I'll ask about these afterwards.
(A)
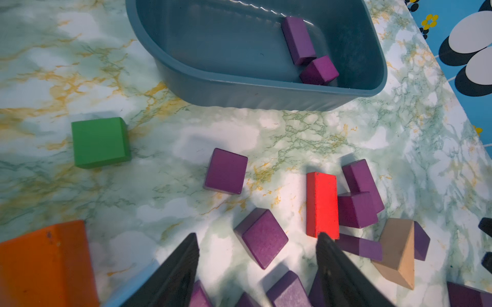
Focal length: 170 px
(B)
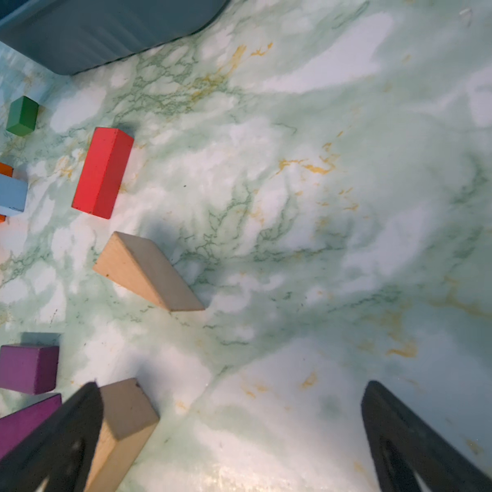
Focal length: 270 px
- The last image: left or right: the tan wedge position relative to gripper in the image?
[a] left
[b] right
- a
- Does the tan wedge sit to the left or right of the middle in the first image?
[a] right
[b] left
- a
